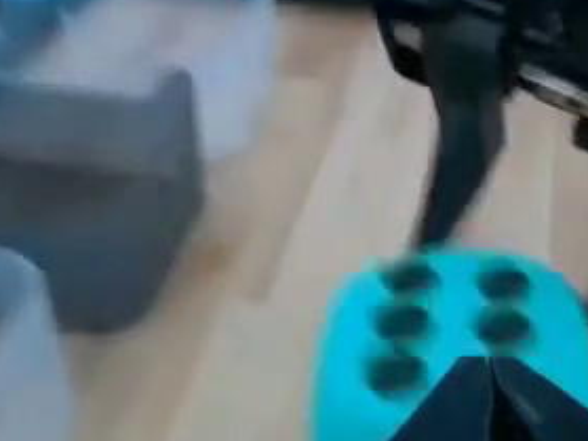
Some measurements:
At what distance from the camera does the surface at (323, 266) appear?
0.399 m
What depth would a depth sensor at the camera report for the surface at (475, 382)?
0.089 m
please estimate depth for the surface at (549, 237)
0.398 m
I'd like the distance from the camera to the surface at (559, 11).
0.222 m
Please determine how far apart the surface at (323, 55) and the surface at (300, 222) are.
0.186 m
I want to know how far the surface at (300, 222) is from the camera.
0.426 m
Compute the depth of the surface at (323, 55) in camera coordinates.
0.556 m
